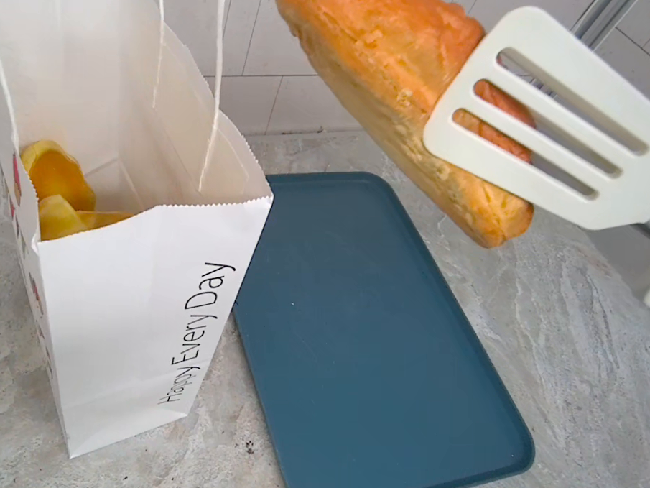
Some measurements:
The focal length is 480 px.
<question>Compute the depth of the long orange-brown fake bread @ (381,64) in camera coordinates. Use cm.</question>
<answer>20</answer>
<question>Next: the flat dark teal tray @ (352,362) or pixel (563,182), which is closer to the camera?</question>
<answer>pixel (563,182)</answer>
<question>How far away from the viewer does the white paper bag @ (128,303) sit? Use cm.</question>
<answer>24</answer>
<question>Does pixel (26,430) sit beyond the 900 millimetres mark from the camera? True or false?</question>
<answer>False.</answer>
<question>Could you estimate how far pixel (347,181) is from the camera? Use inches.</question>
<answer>27</answer>
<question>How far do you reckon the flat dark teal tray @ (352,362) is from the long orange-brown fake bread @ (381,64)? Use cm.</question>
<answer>37</answer>
